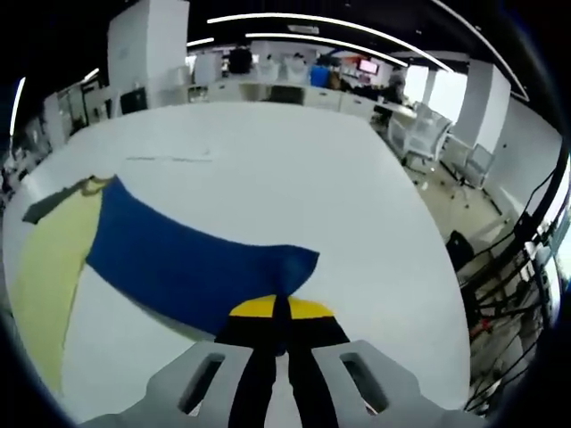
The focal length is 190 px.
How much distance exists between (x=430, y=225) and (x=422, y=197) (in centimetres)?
205.1

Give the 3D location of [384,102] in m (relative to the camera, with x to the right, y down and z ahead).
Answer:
(1.330, -1.451, 1.876)

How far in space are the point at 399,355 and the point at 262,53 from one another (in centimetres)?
670.3

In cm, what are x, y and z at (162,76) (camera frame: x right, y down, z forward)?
(-173.8, -201.7, 177.3)

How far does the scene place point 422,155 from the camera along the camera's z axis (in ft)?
4.691

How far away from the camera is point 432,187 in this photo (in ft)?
6.558

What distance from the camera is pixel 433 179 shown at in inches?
85.46

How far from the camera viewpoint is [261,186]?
302 millimetres

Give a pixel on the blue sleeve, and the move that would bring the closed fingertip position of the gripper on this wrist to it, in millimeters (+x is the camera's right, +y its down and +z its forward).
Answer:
[192, 263], offset (-103, -6, 46)

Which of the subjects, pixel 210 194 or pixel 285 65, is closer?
pixel 210 194

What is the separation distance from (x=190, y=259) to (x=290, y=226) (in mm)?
130

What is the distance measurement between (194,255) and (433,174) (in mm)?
3406

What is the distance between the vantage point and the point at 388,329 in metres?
0.148

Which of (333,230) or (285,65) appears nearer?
(333,230)

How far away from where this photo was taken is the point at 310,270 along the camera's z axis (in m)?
0.132

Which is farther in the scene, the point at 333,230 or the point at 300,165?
the point at 300,165

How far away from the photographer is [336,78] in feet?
5.573

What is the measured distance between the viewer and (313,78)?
1.752 m
